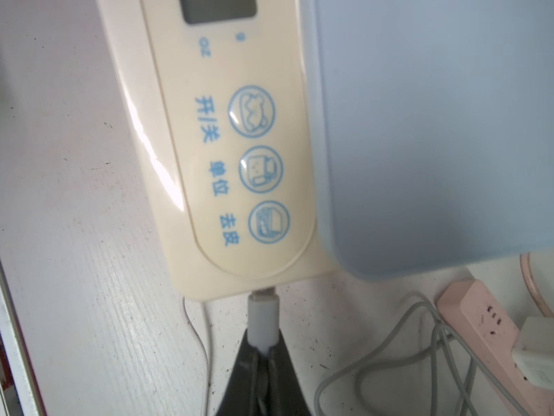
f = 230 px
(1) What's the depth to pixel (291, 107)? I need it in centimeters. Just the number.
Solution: 5.9
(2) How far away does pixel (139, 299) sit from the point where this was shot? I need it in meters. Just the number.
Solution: 0.198
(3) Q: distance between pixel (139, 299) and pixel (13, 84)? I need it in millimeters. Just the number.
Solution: 241
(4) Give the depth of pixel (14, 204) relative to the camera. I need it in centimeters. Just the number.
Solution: 19.3
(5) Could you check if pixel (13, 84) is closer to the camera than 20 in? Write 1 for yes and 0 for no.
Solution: 1
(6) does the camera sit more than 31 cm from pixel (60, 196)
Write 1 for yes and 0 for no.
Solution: 0
